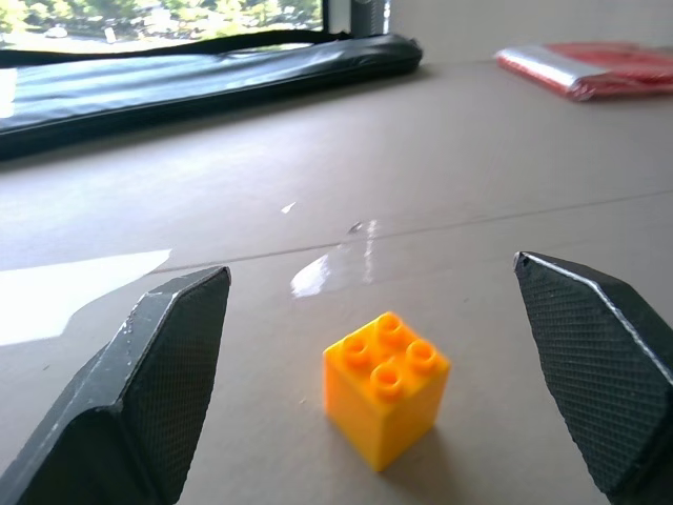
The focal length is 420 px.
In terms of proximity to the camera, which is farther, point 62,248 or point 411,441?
point 62,248

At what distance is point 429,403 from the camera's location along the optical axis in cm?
13.8

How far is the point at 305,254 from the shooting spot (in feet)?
0.77

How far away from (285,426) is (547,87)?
52.3 cm

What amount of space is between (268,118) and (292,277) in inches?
10.20

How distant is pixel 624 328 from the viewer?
6.4cm

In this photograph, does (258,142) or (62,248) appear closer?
(62,248)

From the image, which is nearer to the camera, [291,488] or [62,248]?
[291,488]

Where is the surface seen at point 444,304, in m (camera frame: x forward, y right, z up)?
(0.199, 0.051, -0.024)

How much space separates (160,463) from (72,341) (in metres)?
0.15

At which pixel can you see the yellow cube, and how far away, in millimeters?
(384, 386), 125 millimeters

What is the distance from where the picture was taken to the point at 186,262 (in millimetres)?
228

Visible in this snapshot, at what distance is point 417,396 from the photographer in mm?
128

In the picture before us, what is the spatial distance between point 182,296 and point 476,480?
0.383ft

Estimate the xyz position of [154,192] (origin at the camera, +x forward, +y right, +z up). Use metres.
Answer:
(0.294, -0.130, 0.045)

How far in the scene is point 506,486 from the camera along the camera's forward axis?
133 millimetres

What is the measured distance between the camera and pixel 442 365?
13.1cm

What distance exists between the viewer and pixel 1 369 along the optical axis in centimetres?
17.1
